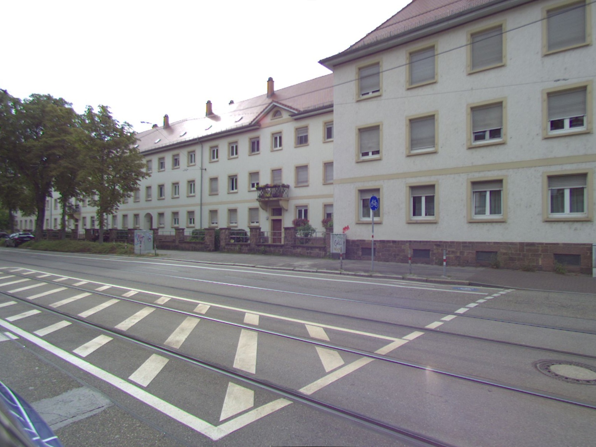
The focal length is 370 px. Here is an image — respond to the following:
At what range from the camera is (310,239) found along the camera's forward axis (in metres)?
24.6

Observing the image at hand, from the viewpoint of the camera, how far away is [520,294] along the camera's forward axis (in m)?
9.82

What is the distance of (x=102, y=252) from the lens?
25806 mm

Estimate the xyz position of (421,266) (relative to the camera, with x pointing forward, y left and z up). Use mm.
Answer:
(16214, -5447, -1839)

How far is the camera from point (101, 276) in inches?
519

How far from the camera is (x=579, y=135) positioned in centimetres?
1264

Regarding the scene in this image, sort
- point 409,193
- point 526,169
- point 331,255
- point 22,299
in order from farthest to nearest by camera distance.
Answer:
point 331,255, point 409,193, point 526,169, point 22,299

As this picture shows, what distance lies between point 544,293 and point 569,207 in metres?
4.58

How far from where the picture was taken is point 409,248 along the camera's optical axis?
16.6 m

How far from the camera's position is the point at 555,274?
42.8 ft

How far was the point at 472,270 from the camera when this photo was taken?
568 inches

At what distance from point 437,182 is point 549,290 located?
6422mm

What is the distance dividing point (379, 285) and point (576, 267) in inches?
292

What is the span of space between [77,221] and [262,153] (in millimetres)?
37026

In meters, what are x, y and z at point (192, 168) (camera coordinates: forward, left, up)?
(37.56, 10.53, 5.37)

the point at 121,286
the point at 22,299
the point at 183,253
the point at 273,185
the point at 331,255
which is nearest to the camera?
the point at 22,299

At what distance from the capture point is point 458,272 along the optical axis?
14.2 metres

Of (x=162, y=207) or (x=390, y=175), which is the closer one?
(x=390, y=175)

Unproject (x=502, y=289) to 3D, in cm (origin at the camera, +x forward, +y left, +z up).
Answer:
(1116, -629, -199)

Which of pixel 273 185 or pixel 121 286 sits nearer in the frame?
pixel 121 286

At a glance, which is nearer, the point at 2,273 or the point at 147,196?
the point at 2,273

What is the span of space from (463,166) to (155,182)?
35.2m

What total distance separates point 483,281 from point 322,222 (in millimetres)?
15643
